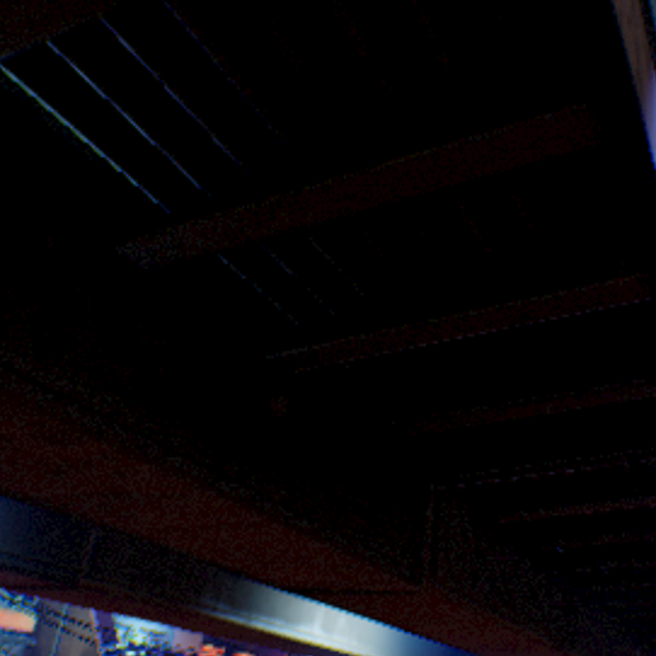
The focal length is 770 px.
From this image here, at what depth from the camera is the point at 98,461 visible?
18.4 feet

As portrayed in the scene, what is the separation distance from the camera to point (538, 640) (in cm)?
1235

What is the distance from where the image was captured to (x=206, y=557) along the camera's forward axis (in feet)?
28.2

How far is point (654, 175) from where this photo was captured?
14.1 feet

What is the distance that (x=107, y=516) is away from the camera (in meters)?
7.24

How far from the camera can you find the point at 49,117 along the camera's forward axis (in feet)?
16.3

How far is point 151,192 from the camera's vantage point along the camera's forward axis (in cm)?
530

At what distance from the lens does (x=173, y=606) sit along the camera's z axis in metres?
13.1
